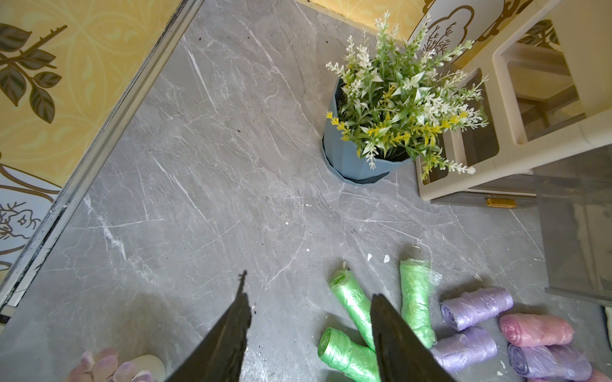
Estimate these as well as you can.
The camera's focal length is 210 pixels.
What size is the stored lilac roll located at column 481, row 304 along its longest edge?
(a) 10.3 cm
(b) 4.0 cm
(c) 6.5 cm
(d) 16.6 cm
Answer: (a)
How far is the potted plant located at column 398, row 102 from the pink roll located at column 530, row 330?
(a) 38.0 cm
(b) 21.9 cm
(c) 12.6 cm
Answer: (a)
In this image, which is closer: the stored lilac roll located at column 481, row 304 or the potted plant located at column 398, row 102?
(a) the potted plant
(b) the stored lilac roll
Answer: (a)
